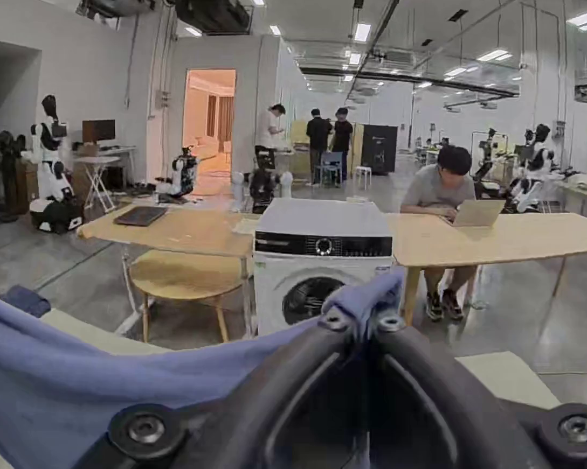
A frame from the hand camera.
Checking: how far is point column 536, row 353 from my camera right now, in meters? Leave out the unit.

1.45

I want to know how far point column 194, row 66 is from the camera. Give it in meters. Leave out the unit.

5.50

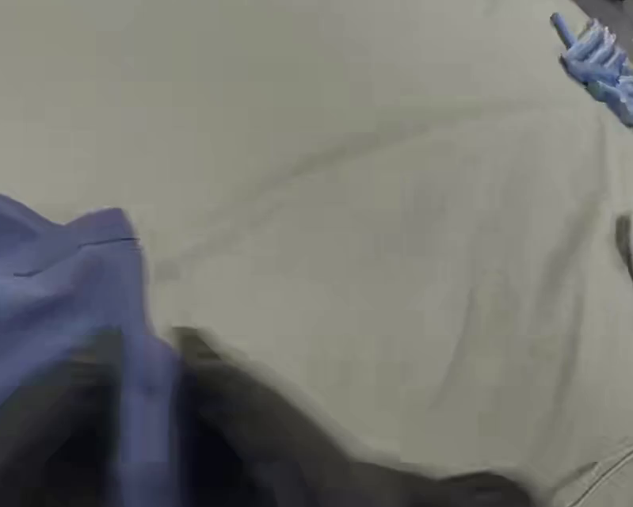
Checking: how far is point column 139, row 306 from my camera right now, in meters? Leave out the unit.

0.13

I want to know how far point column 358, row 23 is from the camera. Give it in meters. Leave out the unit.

0.33

